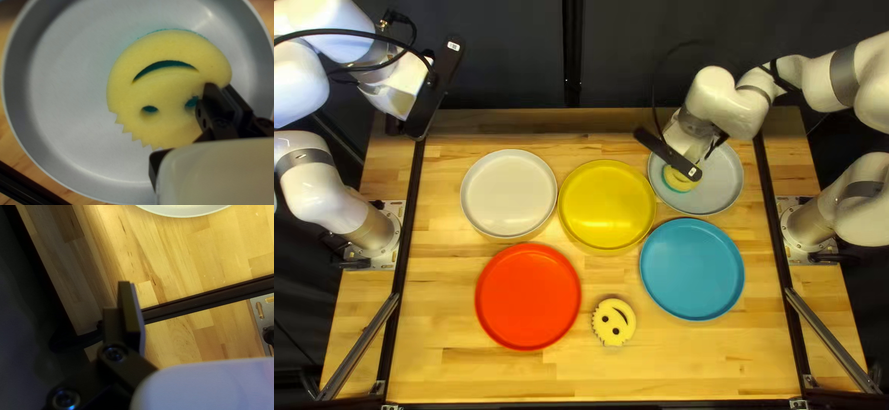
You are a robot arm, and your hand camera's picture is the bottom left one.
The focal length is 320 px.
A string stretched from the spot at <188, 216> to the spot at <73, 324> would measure 0.256 meters.
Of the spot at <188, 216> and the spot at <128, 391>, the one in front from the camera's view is the spot at <128, 391>.
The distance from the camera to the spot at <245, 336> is 0.532 meters.
